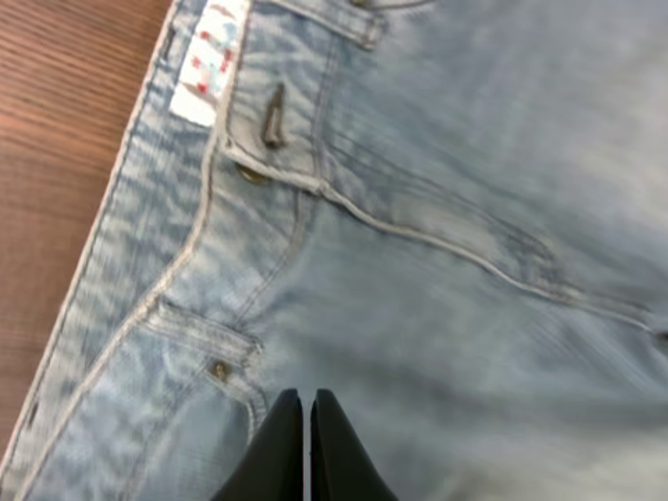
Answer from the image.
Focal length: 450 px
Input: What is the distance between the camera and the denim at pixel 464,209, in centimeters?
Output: 23.3 centimeters
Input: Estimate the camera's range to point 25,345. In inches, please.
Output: 6.6 inches
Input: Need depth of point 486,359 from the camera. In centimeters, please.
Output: 25.3 centimeters
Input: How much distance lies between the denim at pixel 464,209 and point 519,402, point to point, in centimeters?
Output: 12.3 centimeters
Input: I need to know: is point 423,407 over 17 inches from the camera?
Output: no
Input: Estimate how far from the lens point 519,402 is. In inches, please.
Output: 10.5 inches
